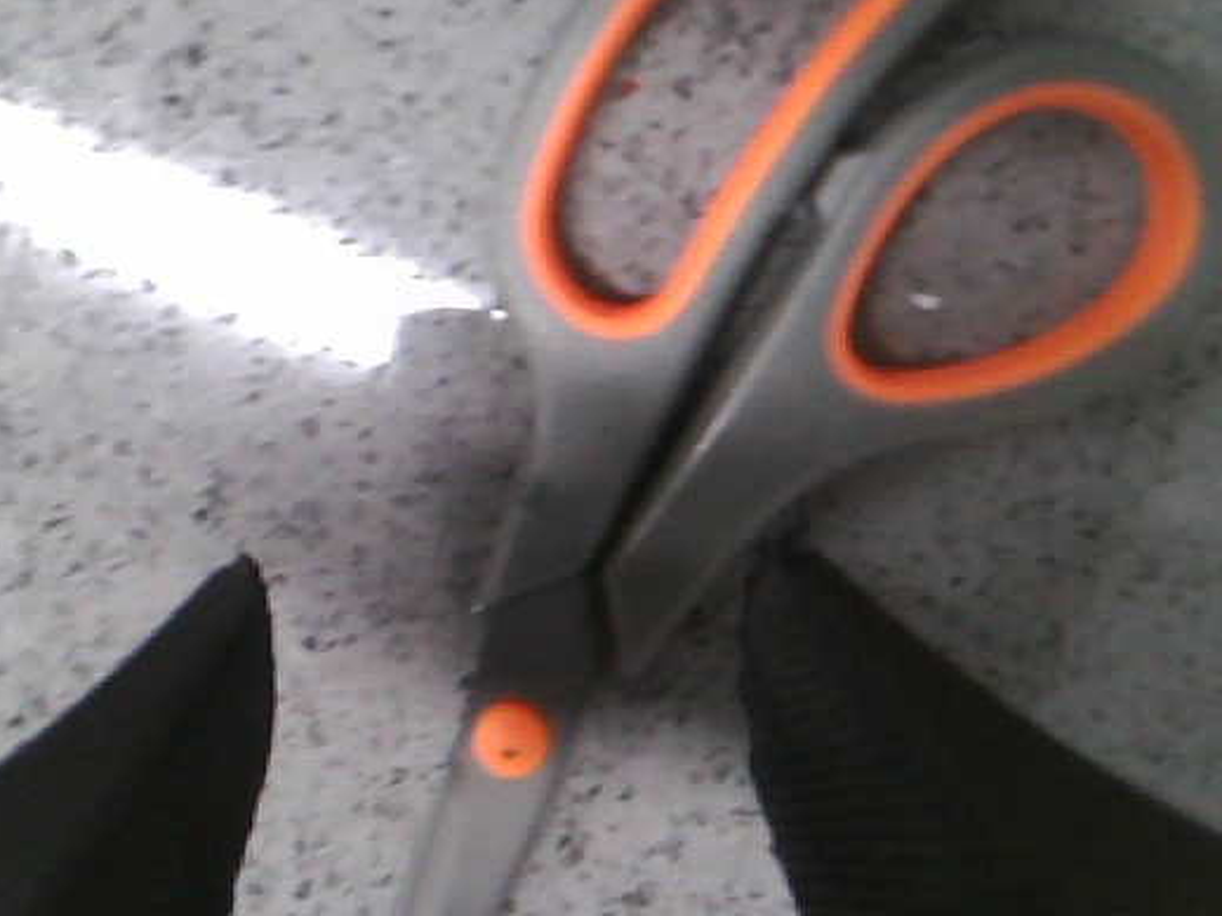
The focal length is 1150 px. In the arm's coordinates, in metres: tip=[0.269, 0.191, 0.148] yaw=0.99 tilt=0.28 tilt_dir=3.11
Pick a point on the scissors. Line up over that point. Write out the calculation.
Scissors: pixel (698, 302)
Where the gripper would land: (556, 547)
Offset right in the picture ≈ 0.017 m
Offset up in the picture ≈ 0.032 m
Picture right, in the arm's axes = (cos(yaw), sin(yaw)) = (cos(0.99), sin(0.99)) = (0.549, 0.836)
Picture up, in the arm's axes = (-sin(yaw), cos(yaw)) = (-0.836, 0.549)
Move = offset right * picture right + offset up * picture up = 0.017 * (0.549, 0.836) + 0.032 * (-0.836, 0.549) = (-0.017, 0.032) m
New position = tip + move = (0.269, 0.191) + (-0.017, 0.032) = (0.252, 0.223) m
Length of the move = sqrt((-0.017)^2 + 0.032^2) = 0.036 m
Lined up already (within 0.02 m)? 0.036 >= 0.02, so no
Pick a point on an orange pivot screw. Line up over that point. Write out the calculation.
Orange pivot screw: pixel (509, 738)
Where the gripper would land: (556, 547)
Offset right in the picture ≈ -0.006 m
Offset up in the picture ≈ -0.023 m
Picture right, in the arm's axes = (cos(yaw), sin(yaw)) = (cos(0.99), sin(0.99)) = (0.549, 0.836)
Picture up, in the arm's axes = (-sin(yaw), cos(yaw)) = (-0.836, 0.549)
Move = offset right * picture right + offset up * picture up = -0.006 * (0.549, 0.836) + (-0.023) * (-0.836, 0.549) = (0.016, -0.018) m
New position = tip + move = (0.269, 0.191) + (0.016, -0.018) = (0.285, 0.173) m
Length of the move = sqrt(0.016^2 + (-0.018)^2) = 0.024 m
Lined up already (within 0.02 m)? 0.024 >= 0.02, so no
